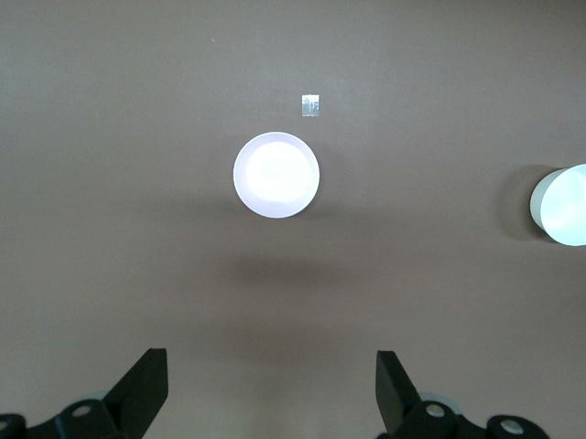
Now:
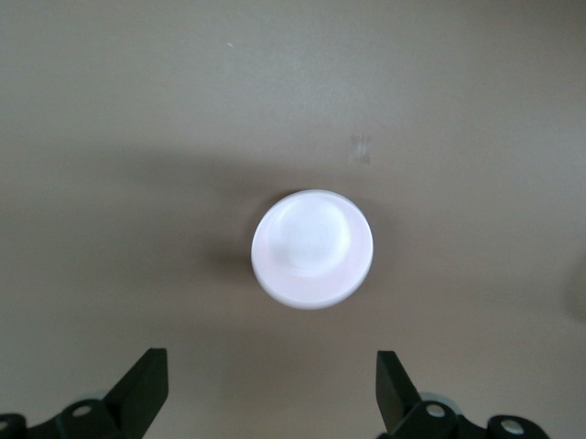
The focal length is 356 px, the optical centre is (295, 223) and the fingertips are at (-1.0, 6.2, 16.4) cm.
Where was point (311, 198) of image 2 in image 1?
[272, 139]
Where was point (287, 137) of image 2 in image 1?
[256, 100]
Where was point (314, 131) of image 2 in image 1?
[275, 93]
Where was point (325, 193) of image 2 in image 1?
[282, 135]
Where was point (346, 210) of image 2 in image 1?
[298, 146]
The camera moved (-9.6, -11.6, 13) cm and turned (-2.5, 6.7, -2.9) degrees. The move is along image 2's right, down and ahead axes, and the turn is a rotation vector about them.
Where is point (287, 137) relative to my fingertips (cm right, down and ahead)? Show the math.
In image 1: (256, 100)
Lens distortion: small
Without the rotation = (256, 100) rotated by (2.5, -6.7, 2.9) degrees = (219, 77)
Disparity in x = 219 − 287 = -68 px
Pixels from centre = 219 − 295 = -76 px
Depth = (focal length × move right − pixels from centre × move ahead) / disparity = (356 × (-9.6) − (-76) × 13) / (-68) = (-3417.6 − (-988)) / (-68) = -2429.6 / (-68) = 35.7 cm
Right of the camera = (x − centre x) × depth / focal length = (287 − 295) × 35.7 / 356 = -0.8 cm
Down from the camera = (y − centre y) × depth / focal length = (137 − 223) × 35.7 / 356 = -8.6 cm
From the fingertips = (right, down, depth) − fingertips = (-0.8, -8.6, 35.7) − (-1.0, 6.2, 16.4) = (0.2, -14.8, 19.3) cm
Between the fingers? no
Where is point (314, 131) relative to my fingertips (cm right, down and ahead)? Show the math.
In image 1: (275, 93)
Lens distortion: small
Without the rotation = (275, 93) rotated by (2.5, -6.7, 2.9) degrees = (239, 71)
Disparity in x = 239 − 314 = -75 px
Pixels from centre = 239 − 295 = -56 px
Depth = (focal length × move right − pixels from centre × move ahead) / disparity = (356 × (-9.6) − (-56) × 13) / (-75) = (-3417.6 − (-728)) / (-75) = -2689.6 / (-75) = 35.9 cm
Right of the camera = (x − centre x) × depth / focal length = (314 − 295) × 35.9 / 356 = 1.9 cm
Down from the camera = (y − centre y) × depth / focal length = (131 − 223) × 35.9 / 356 = -9.3 cm
From the fingertips = (right, down, depth) − fingertips = (1.9, -9.3, 35.9) − (-1.0, 6.2, 16.4) = (2.9, -15.5, 19.5) cm
Between the fingers? no
